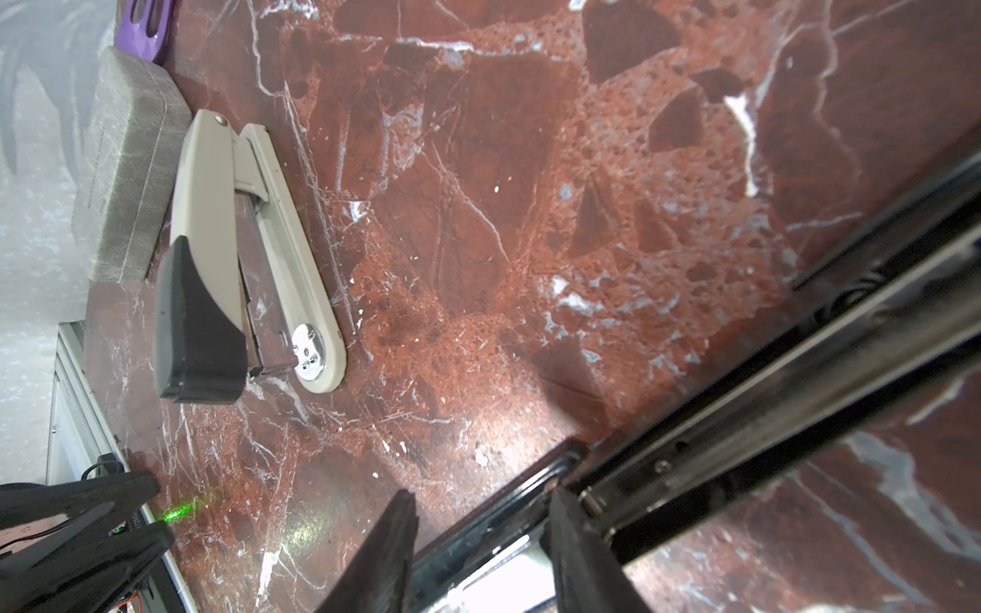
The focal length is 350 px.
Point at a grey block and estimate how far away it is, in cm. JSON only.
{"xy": [141, 113], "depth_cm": 22.9}
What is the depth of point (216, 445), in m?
0.26
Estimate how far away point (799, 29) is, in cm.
8.9
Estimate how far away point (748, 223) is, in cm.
9.6
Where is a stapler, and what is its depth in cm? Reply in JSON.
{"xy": [230, 162], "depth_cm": 18.3}
